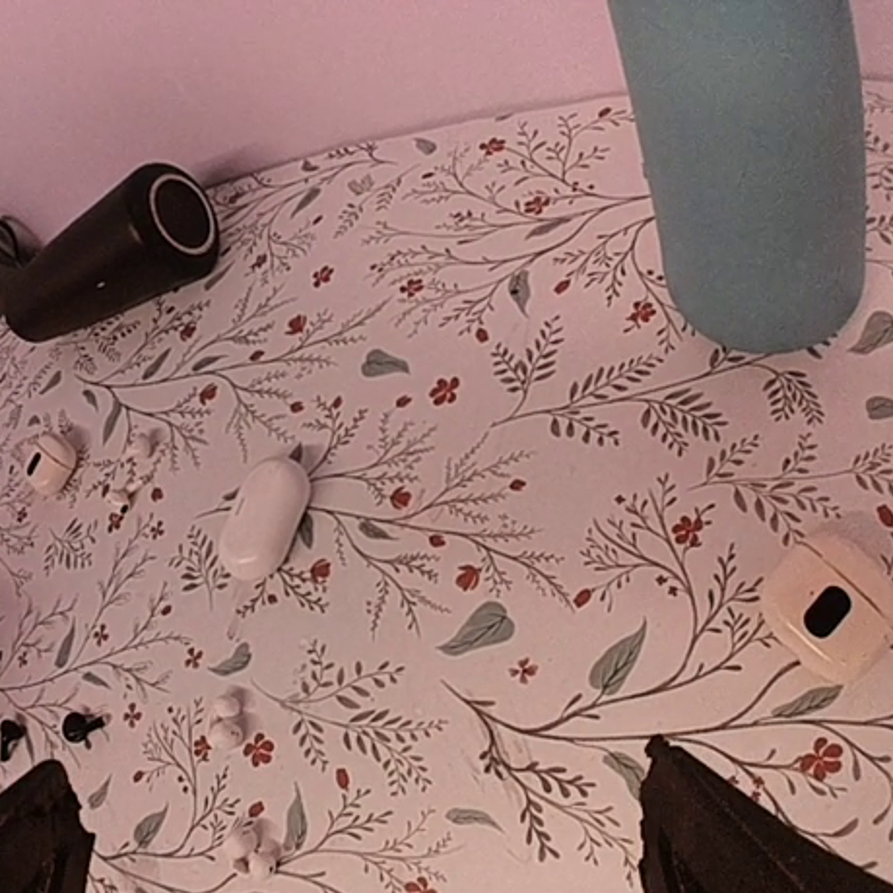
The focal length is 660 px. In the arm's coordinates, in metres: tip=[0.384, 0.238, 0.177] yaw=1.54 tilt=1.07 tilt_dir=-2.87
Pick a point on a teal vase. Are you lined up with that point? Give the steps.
Teal vase: pixel (744, 86)
Spot straight below the gripper: (574, 799)
Offset right in the picture ≈ 0.122 m
Offset up in the picture ≈ 0.167 m
Picture right, in the arm's axes = (cos(yaw), sin(yaw)) = (cos(1.54), sin(1.54)) = (0.031, 1.000)
Picture up, in the arm's axes = (-sin(yaw), cos(yaw)) = (-1.000, 0.031)
Move = offset right × picture right + offset up × picture up = 0.122 × (0.031, 1.000) + 0.167 × (-1.000, 0.031) = (-0.163, 0.127) m
Target = tip + move = (0.384, 0.238) + (-0.163, 0.127) = (0.221, 0.365) m
Distance to move = √((-0.163)² + 0.127²) = 0.207 m
Lined up (within 0.02 m)? 0.207 ≥ 0.02, so no
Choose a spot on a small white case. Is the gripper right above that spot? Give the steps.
Small white case: pixel (829, 600)
Spot straight below the gripper: (574, 799)
Offset right in the picture ≈ 0.106 m
Offset up in the picture ≈ 0.047 m
Picture right, in the arm's axes = (cos(yaw), sin(yaw)) = (cos(1.54), sin(1.54)) = (0.031, 1.000)
Picture up, in the arm's axes = (-sin(yaw), cos(yaw)) = (-1.000, 0.031)
Move = offset right × picture right + offset up × picture up = 0.106 × (0.031, 1.000) + 0.047 × (-1.000, 0.031) = (-0.044, 0.107) m
Target = tip + move = (0.384, 0.238) + (-0.044, 0.107) = (0.340, 0.345) m
Distance to move = √((-0.044)² + 0.107²) = 0.116 m
Lined up (within 0.02 m)? 0.116 ≥ 0.02, so no
